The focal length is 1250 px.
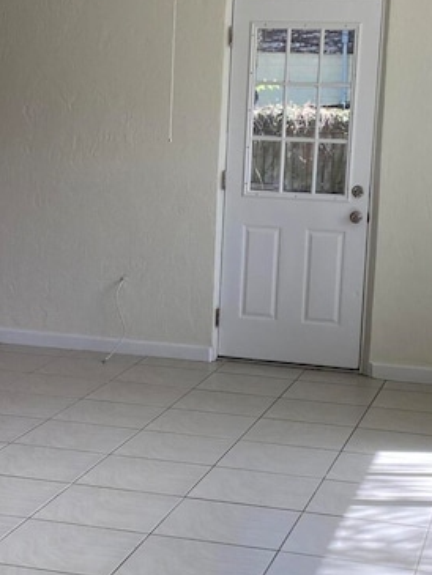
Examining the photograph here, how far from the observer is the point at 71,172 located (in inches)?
277

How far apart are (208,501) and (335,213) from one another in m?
2.58

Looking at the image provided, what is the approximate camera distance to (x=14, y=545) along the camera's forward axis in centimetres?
405

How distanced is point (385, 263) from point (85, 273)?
1683 millimetres

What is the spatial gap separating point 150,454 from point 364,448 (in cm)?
93

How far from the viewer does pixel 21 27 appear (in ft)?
22.9

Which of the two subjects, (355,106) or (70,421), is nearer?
(70,421)

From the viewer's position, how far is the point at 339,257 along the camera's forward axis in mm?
6821

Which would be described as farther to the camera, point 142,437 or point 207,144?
point 207,144

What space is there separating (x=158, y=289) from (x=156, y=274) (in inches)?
3.2

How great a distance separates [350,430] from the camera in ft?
18.6

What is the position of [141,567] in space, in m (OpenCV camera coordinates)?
(-0.24, 0.88, 3.93)

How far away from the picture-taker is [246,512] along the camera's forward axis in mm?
4499

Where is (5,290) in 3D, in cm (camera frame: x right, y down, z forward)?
(-123, 2, 722)

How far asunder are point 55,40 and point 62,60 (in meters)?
0.12

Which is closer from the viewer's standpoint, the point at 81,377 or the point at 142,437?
the point at 142,437

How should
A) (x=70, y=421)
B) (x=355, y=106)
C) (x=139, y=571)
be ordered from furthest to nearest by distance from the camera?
(x=355, y=106)
(x=70, y=421)
(x=139, y=571)

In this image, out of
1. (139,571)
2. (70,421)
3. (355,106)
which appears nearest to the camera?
(139,571)

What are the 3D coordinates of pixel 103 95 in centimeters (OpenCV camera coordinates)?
(-63, -107, 693)

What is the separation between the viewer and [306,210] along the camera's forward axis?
684cm

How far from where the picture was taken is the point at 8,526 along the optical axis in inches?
166

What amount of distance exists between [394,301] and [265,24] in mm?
1633

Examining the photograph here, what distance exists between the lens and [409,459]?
527 centimetres
